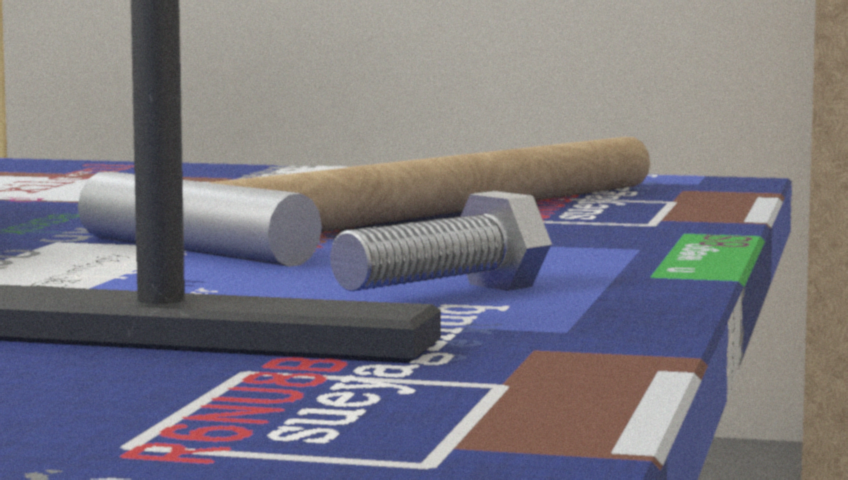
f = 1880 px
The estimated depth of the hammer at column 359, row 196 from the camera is 0.767 metres.
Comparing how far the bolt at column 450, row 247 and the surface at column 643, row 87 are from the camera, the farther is the surface at column 643, row 87.
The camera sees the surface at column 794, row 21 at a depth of 2.884 metres.
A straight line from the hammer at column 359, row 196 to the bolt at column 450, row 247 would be 0.161 metres long.
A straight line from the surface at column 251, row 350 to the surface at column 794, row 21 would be 2.466 metres long.
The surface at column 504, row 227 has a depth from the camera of 0.629 metres.
